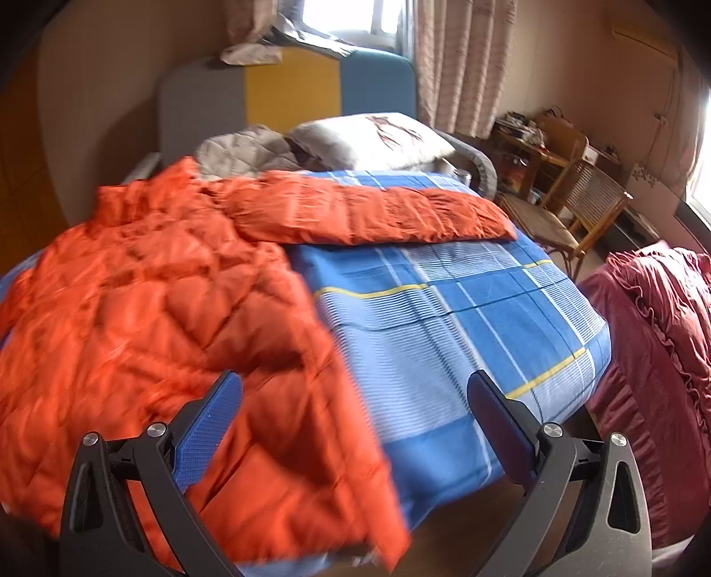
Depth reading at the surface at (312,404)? 5.7 inches
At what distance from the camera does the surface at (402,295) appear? 11.7 inches
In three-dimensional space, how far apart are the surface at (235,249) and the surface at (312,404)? 8.2 inches
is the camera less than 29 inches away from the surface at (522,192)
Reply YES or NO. NO
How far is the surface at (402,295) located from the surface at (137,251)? 13.8 inches
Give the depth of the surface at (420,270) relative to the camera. 12.9 inches
